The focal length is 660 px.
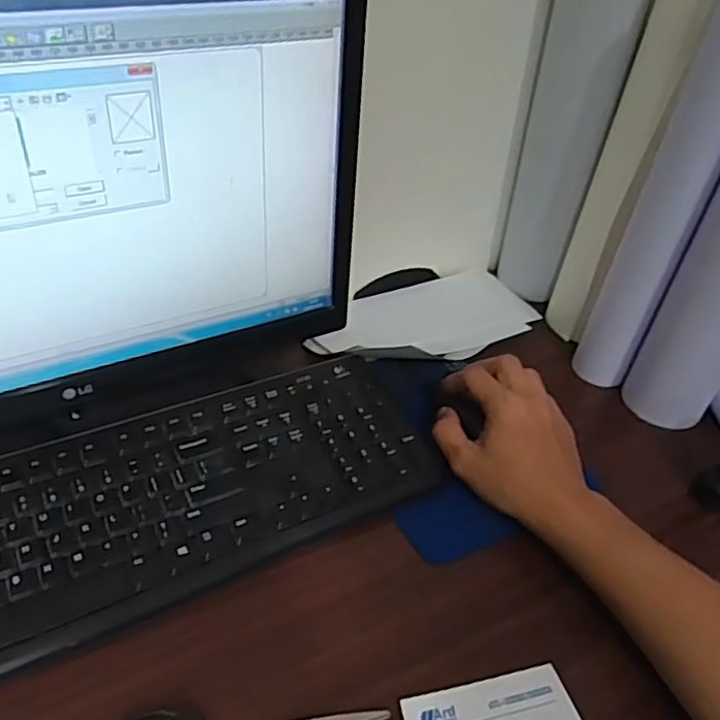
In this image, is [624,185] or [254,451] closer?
[254,451]

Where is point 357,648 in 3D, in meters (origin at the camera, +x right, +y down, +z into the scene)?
(-0.002, 0.181, 0.412)

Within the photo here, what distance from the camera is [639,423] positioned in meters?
0.626

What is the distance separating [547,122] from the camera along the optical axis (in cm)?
65.1

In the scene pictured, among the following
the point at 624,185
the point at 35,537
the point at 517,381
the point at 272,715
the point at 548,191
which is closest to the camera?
the point at 272,715

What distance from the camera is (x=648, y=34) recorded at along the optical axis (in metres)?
0.555

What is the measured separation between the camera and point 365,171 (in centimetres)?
80.5

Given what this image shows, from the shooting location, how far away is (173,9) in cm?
35.8

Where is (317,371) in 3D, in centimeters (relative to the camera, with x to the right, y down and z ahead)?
(-3.8, 1.0, 57.3)

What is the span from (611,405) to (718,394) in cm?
8.9

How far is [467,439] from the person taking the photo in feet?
1.700

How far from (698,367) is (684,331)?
39 millimetres

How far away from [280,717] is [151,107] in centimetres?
36.1

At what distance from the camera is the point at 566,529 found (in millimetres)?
469

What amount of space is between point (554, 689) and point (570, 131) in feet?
1.579

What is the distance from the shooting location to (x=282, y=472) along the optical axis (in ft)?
1.618

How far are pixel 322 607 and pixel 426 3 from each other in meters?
0.590

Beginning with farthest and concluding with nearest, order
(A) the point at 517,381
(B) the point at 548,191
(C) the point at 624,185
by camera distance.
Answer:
(B) the point at 548,191
(C) the point at 624,185
(A) the point at 517,381

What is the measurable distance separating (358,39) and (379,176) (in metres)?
0.377

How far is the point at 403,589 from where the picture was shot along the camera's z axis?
17.70 inches

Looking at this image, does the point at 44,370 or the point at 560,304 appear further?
the point at 560,304

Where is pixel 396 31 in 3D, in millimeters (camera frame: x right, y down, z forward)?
(38, -354, 714)

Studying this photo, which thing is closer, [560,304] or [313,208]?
[313,208]
